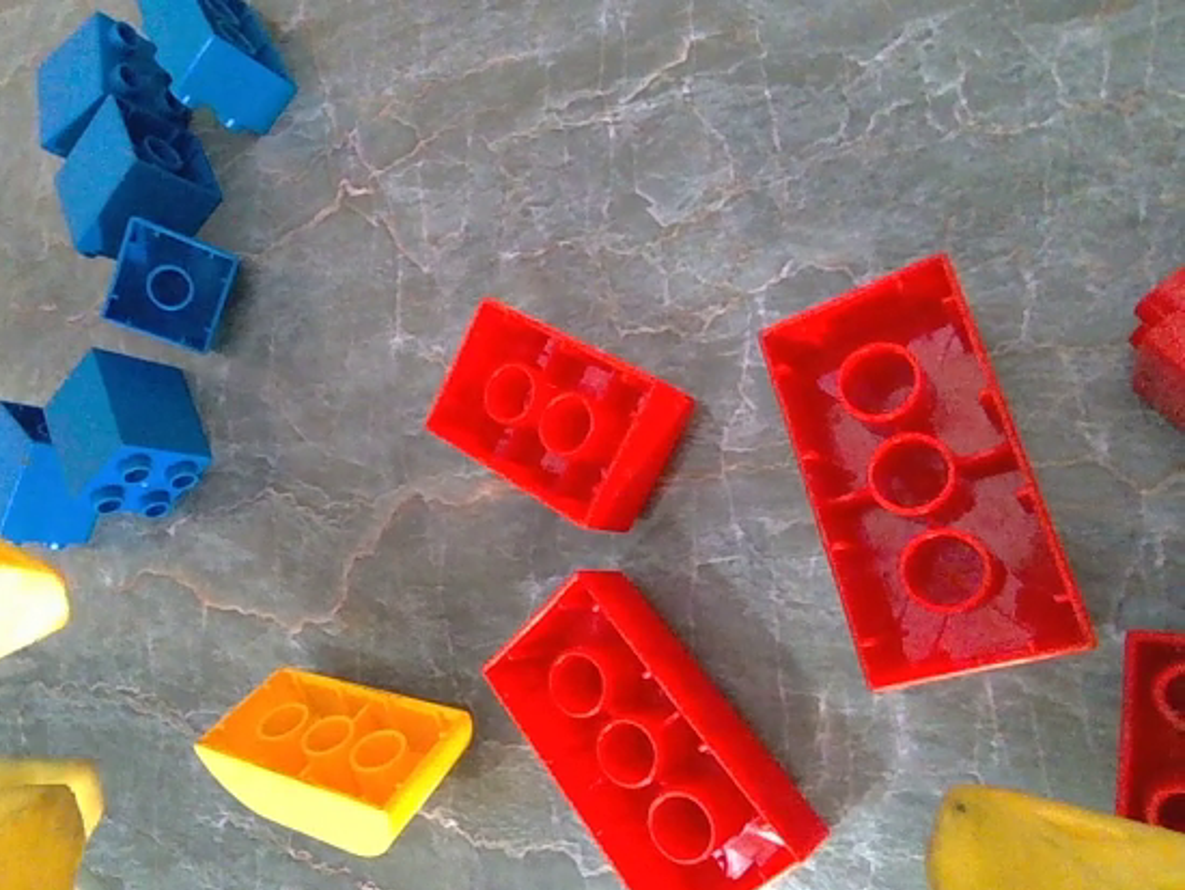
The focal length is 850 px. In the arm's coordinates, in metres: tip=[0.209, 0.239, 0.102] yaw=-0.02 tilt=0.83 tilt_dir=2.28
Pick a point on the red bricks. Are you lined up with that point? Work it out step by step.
Red bricks: pixel (653, 751)
Spot straight below the gripper: (735, 749)
Gap right in the picture ≈ -0.018 m
Gap up in the picture ≈ -0.002 m
Picture right, in the arm's axes = (cos(yaw), sin(yaw)) = (cos(-0.02), sin(-0.02)) = (1.000, -0.020)
Picture up, in the arm's axes = (-sin(yaw), cos(yaw)) = (0.020, 1.000)
Move = gap right × picture right + gap up × picture up = -0.018 × (1.000, -0.020) + (-0.002) × (0.020, 1.000) = (-0.018, -0.002) m
Target = tip + move = (0.209, 0.239) + (-0.018, -0.002) = (0.191, 0.237) m
Length of the move = √((-0.018)² + (-0.002)²) = 0.018 m
Lined up (within 0.02 m)? 0.018 < 0.02, so yes
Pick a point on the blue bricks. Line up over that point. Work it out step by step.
Blue bricks: pixel (130, 173)
Spot straight below the gripper: (735, 749)
Gap right in the picture ≈ -0.174 m
Gap up in the picture ≈ 0.157 m
Picture right, in the arm's axes = (cos(yaw), sin(yaw)) = (cos(-0.02), sin(-0.02)) = (1.000, -0.020)
Picture up, in the arm's axes = (-sin(yaw), cos(yaw)) = (0.020, 1.000)
Move = gap right × picture right + gap up × picture up = -0.174 × (1.000, -0.020) + 0.157 × (0.020, 1.000) = (-0.171, 0.160) m
Target = tip + move = (0.209, 0.239) + (-0.171, 0.160) = (0.038, 0.399) m
Length of the move = √((-0.171)² + 0.160²) = 0.234 m
Lined up before moving (within 0.02 m)? 0.234 ≥ 0.02, so no
